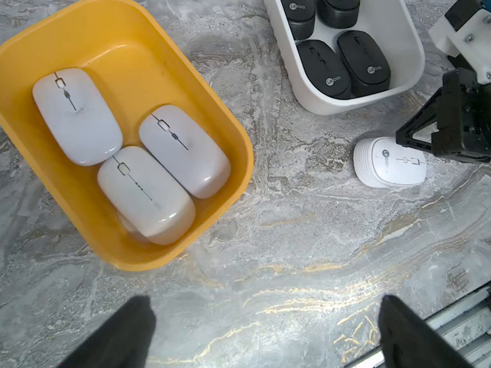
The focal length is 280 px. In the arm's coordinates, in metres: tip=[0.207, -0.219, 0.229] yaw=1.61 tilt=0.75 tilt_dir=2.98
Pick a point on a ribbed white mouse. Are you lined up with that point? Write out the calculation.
Ribbed white mouse: at (141, 189)
Where the gripper would land if it went straight down: (231, 262)
Offset right in the picture ≈ -0.093 m
Offset up in the picture ≈ 0.070 m
Picture right, in the arm's axes = (cos(yaw), sin(yaw)) = (cos(1.61), sin(1.61)) = (-0.039, 0.999)
Picture up, in the arm's axes = (-sin(yaw), cos(yaw)) = (-0.999, -0.039)
Move = offset right × picture right + offset up × picture up = -0.093 × (-0.039, 0.999) + 0.070 × (-0.999, -0.039) = (-0.066, -0.096) m
Goal = tip + move = (0.207, -0.219) + (-0.066, -0.096) = (0.141, -0.315) m
Distance to move = √((-0.066)² + (-0.096)²) = 0.116 m
Lined up (within 0.02 m)? 0.116 ≥ 0.02, so no
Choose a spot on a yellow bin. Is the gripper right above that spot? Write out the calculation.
Yellow bin: at (105, 37)
Where the gripper would land if it went straight down: (231, 262)
Offset right in the picture ≈ -0.151 m
Offset up in the picture ≈ 0.235 m
Picture right, in the arm's axes = (cos(yaw), sin(yaw)) = (cos(1.61), sin(1.61)) = (-0.039, 0.999)
Picture up, in the arm's axes = (-sin(yaw), cos(yaw)) = (-0.999, -0.039)
Move = offset right × picture right + offset up × picture up = -0.151 × (-0.039, 0.999) + 0.235 × (-0.999, -0.039) = (-0.229, -0.160) m
Goal = tip + move = (0.207, -0.219) + (-0.229, -0.160) = (-0.022, -0.379) m
Distance to move = √((-0.229)² + (-0.160)²) = 0.279 m
Lined up (within 0.02 m)? 0.279 ≥ 0.02, so no
